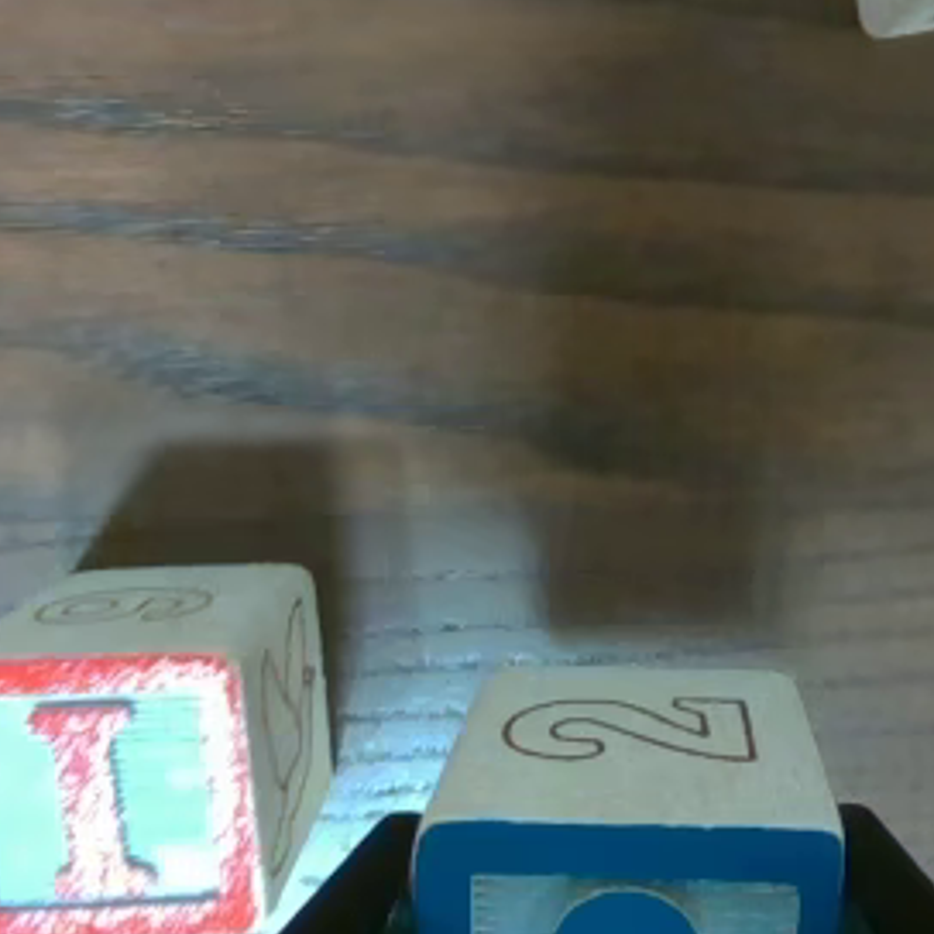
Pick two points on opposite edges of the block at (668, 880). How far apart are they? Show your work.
Actual span ≈ 2.8 cm
Opposite edges: (417, 880), (839, 880)
Apparent span = 839 - 417 = 422 px
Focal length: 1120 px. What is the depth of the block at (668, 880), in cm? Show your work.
Depth = focal length × actual span / apparent span = 1120 × 2.8 / 422 = 7.4 cm
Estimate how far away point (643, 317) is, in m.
0.127
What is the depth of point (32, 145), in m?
0.122
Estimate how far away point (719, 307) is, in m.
0.127
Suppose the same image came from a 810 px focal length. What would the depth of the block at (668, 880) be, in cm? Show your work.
Depth = focal length × actual span / apparent span = 810 × 2.8 / 422 = 5.4 cm
